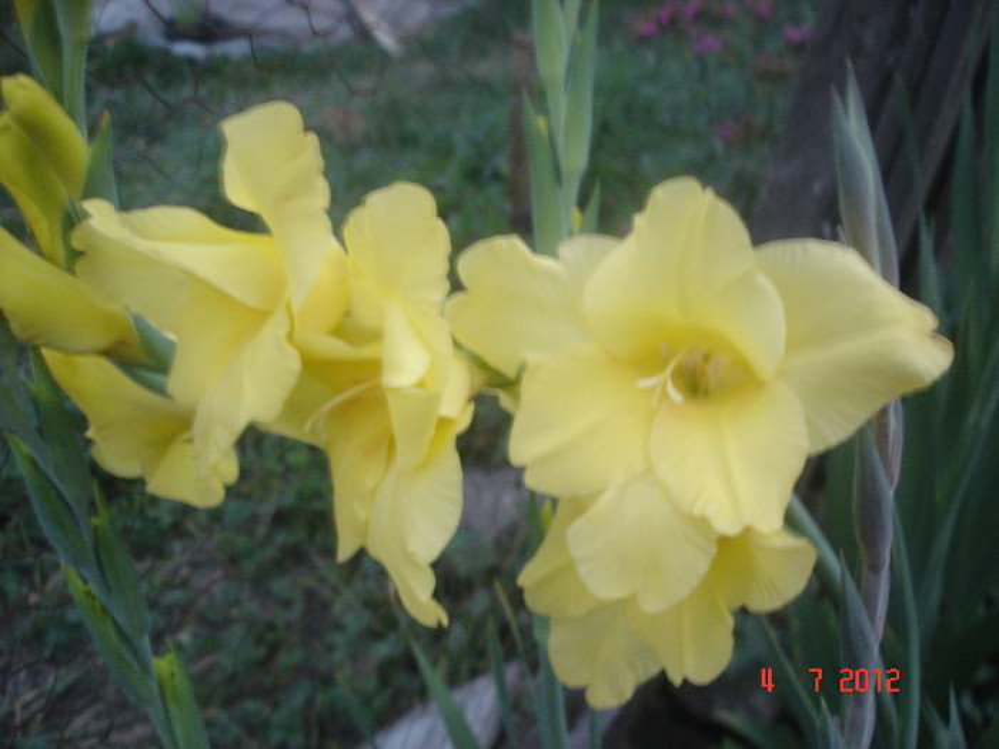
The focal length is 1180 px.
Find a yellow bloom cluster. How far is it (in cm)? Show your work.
Position in the image: (678, 418)
Opposite edges: (588, 696), (738, 217)
Span in pixels = √((738 - 588)² + (696 - 217)²) = 502 px
Actual span ≈ 11.8 cm
Distance from the camera = focal length · actual span / span in pixels = 1180 · 11.8 / 502 = 27.7 cm
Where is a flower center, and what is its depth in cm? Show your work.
Position in the image: (685, 374)
Opposite edges: (640, 387), (727, 361)
Span in pixels = √((727 - 640)² + (387 - 361)²) = 91 px
Actual span ≈ 2.4 cm
Distance from the camera = focal length · actual span / span in pixels = 1180 · 2.4 / 91 = 31.1 cm
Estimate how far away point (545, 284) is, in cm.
28.0
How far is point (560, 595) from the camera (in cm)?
30.2
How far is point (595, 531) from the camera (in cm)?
27.3
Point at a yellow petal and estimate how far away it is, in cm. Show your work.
Position in the image: (418, 521)
Opposite edges: (407, 609), (441, 424)
Span in pixels = √((441 - 407)² + (609 - 424)²) = 188 px
Actual span ≈ 4.4 cm
Distance from the camera = focal length · actual span / span in pixels = 1180 · 4.4 / 188 = 27.6 cm
